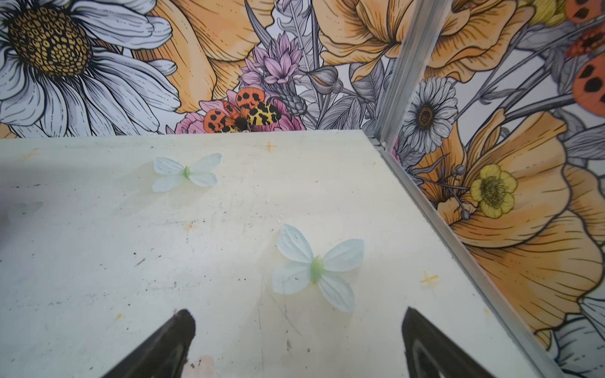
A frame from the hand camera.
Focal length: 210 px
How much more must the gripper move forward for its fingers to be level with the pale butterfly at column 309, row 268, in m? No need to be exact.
0.11 m
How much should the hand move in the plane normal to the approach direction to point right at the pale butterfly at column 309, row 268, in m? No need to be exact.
Right: 0.02 m, down: 0.08 m
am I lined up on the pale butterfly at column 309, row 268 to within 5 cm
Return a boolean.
False
